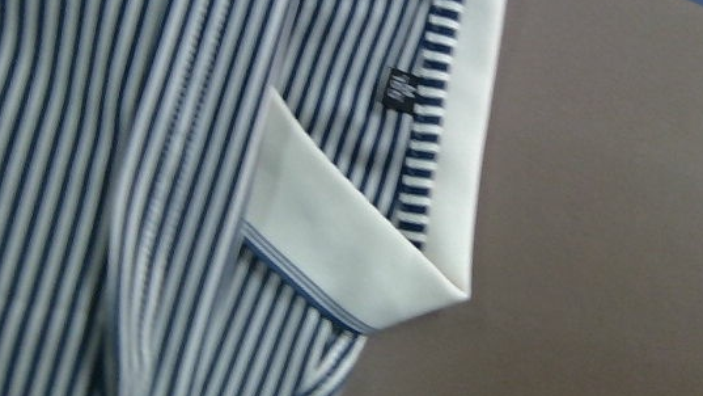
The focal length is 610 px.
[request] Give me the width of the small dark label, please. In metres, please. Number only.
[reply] 0.012
